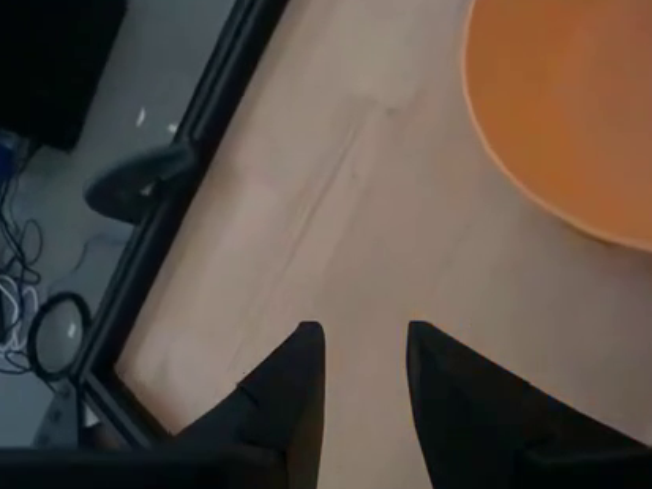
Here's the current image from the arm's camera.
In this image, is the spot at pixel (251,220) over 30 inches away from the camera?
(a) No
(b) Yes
a

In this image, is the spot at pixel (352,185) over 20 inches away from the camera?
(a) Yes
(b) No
b

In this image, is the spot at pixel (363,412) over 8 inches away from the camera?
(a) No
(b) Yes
b

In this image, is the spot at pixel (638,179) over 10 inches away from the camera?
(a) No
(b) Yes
a

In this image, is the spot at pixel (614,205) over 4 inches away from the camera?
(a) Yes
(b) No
a

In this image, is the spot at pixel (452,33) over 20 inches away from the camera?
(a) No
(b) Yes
a

